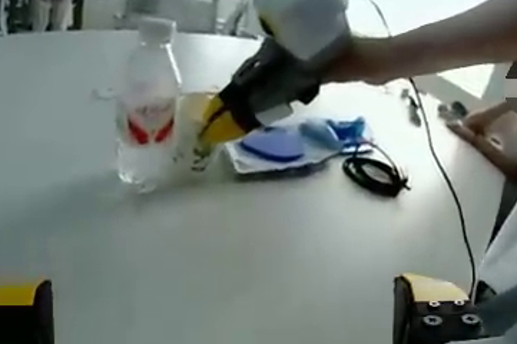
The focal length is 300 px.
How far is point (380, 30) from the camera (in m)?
2.209
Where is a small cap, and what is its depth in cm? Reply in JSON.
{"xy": [155, 29], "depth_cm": 24.0}
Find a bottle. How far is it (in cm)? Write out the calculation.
Pixel: (149, 91)
Edges: (118, 101), (175, 107)
Size in the image = √((175 - 118)² + (107 - 101)²) = 57 px
Physical size ≈ 5.3 cm
Depth = focal length × physical size / size in the image = 300 × 5.3 / 57 = 27.9 cm
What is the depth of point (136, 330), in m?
0.189
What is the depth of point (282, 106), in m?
0.280
